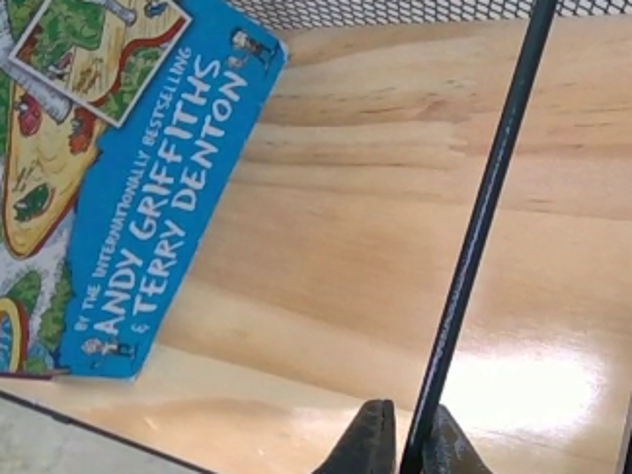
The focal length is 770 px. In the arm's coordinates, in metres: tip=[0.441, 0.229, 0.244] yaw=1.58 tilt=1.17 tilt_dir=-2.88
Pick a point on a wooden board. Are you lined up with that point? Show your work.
Wooden board: at (303, 318)
Going straight down, the gripper lands at: (526, 438)
Error right in the image ≈ -0.071 m
Error up in the image ≈ 0.039 m
Image right, in the arm's axes = (cos(yaw), sin(yaw)) = (cos(1.58), sin(1.58)) = (-0.009, 1.000)
Image up, in the arm's axes = (-sin(yaw), cos(yaw)) = (-1.000, -0.009)
Move = error right × image right + error up × image up = -0.071 × (-0.009, 1.000) + 0.039 × (-1.000, -0.009) = (-0.038, -0.071) m
New position = tip + move = (0.441, 0.229) + (-0.038, -0.071) = (0.403, 0.158) m
Distance to move = √((-0.038)² + (-0.071)²) = 0.081 m
Lined up (within 0.02 m)? 0.081 ≥ 0.02, so no
